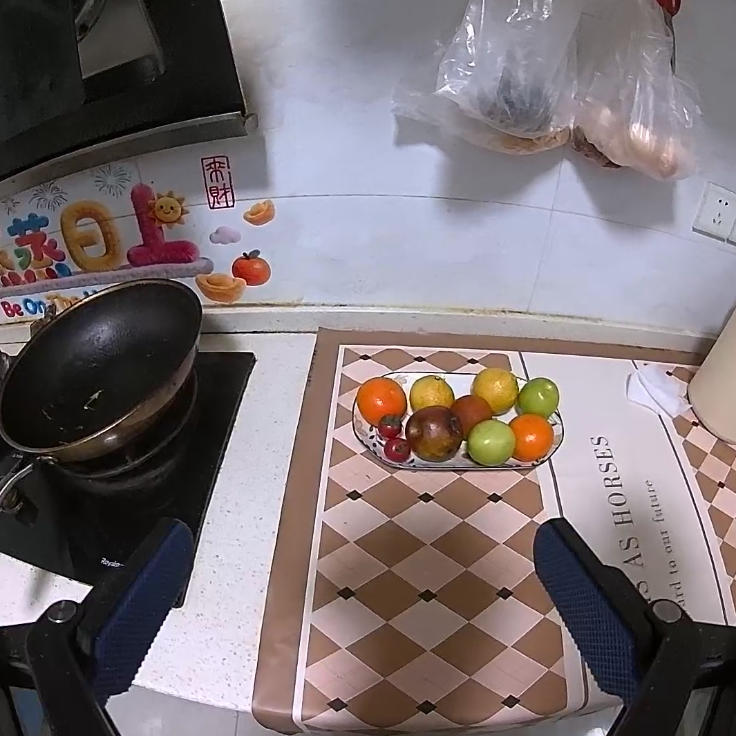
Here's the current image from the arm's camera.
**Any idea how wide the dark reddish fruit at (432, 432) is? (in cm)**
6.5 centimetres.

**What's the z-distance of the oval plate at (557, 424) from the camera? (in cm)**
52.4 centimetres.

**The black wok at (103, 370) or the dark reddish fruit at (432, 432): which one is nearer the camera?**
The dark reddish fruit.

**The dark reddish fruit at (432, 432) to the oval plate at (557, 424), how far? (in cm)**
18.8 centimetres.

